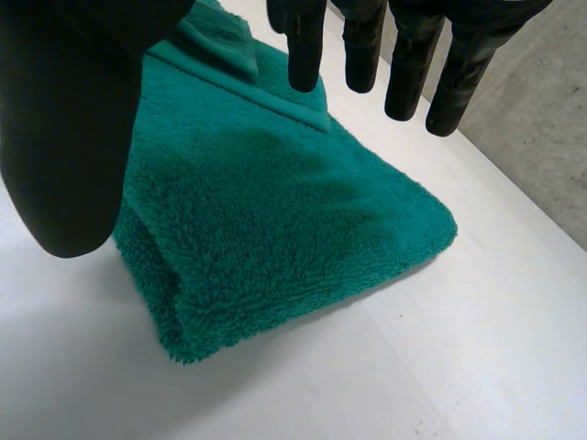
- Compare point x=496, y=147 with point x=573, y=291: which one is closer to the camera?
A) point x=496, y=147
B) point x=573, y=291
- B) point x=573, y=291
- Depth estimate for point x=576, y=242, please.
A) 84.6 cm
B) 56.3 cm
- B) 56.3 cm
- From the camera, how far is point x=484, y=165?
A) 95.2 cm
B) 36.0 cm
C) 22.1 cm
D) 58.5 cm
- D) 58.5 cm
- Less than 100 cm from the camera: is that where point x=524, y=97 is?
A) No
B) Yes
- B) Yes
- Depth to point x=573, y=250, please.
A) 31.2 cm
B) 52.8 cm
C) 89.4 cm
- B) 52.8 cm
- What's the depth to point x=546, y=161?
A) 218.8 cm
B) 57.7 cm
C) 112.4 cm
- B) 57.7 cm
